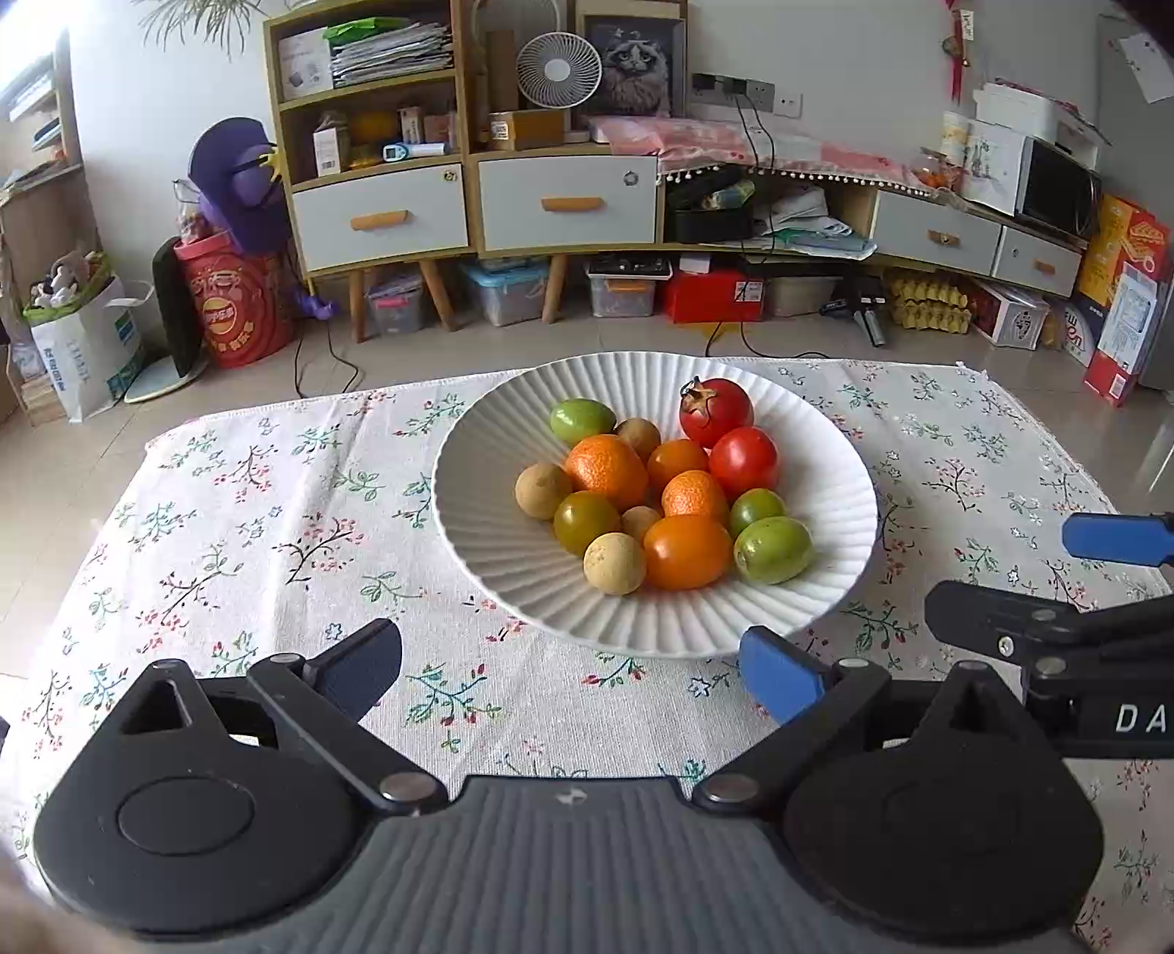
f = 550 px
The small tan oval fruit near (613, 561), the red bucket near (234, 289): which is bigger in real life? -> The red bucket
Which way along the image's horizontal axis does the small tan oval fruit near (613, 561) need to go to meet the red bucket near (234, 289)? Reply with left or right. -> Left
To put the green fruit near (772, 551) where the red bucket near (234, 289) is, should it go right or left in the photo? -> Left
Given that the white ribbed plate near (511, 555) won't move, must the red bucket near (234, 289) go left or right to reach it? -> Right
To bring the red bucket near (234, 289) over to the small tan oval fruit near (613, 561), does the robot need to move it down or up in the image? -> Down
Tell me if the red bucket near (234, 289) is up or down from the green fruit near (772, 551) in this photo. -> Up
